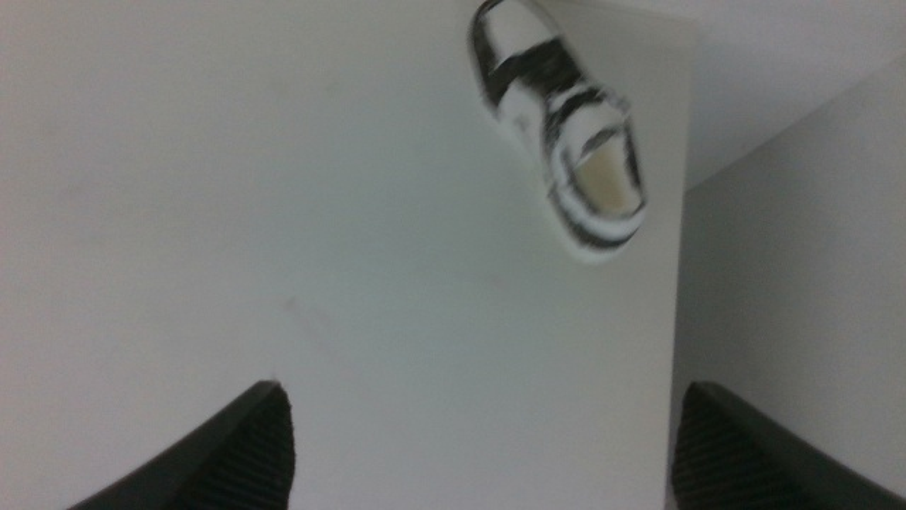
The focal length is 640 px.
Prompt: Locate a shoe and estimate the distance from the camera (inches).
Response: [558, 126], 13.6 inches

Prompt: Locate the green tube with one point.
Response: no green tube in this image

